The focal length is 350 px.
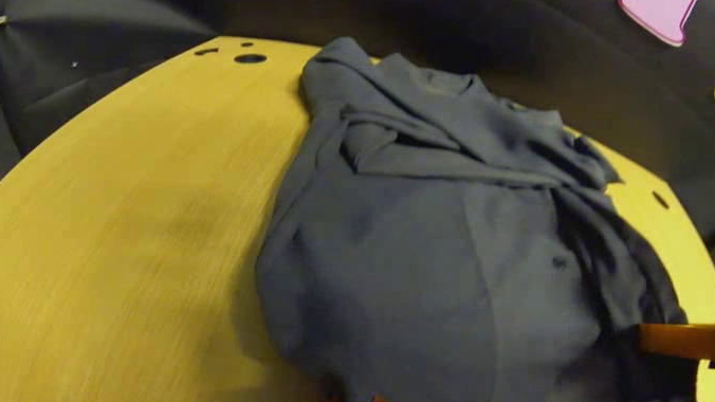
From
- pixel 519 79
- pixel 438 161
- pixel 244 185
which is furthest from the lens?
pixel 519 79

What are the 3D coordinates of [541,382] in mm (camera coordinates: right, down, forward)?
(129, 135, 176)

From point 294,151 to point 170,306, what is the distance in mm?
200

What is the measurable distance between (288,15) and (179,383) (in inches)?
25.08

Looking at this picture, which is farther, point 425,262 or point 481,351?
point 425,262

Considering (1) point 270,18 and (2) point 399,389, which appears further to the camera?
(1) point 270,18

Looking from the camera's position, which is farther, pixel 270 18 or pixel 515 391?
pixel 270 18

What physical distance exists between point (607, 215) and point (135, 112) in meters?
0.566

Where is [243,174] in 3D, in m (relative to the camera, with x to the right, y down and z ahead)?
(-0.100, -0.029, 0.287)

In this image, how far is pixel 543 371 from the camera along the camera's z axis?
182mm

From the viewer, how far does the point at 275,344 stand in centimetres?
17.2

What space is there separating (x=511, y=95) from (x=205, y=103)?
0.527m

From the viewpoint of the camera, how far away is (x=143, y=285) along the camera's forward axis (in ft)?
0.612

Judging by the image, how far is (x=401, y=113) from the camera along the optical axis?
0.366 meters

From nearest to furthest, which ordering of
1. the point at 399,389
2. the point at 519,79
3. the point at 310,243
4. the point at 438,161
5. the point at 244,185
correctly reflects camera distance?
the point at 399,389 < the point at 310,243 < the point at 244,185 < the point at 438,161 < the point at 519,79

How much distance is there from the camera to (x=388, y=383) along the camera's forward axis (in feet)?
0.541

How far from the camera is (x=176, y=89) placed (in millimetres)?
399

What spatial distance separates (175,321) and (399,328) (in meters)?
0.142

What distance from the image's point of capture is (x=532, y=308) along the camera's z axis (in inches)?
8.86

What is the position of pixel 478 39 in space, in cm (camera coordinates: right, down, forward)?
(20.0, -32.1, 49.3)

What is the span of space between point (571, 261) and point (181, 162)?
0.384 meters

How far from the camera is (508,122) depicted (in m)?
0.391

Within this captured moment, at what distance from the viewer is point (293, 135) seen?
1.131 ft
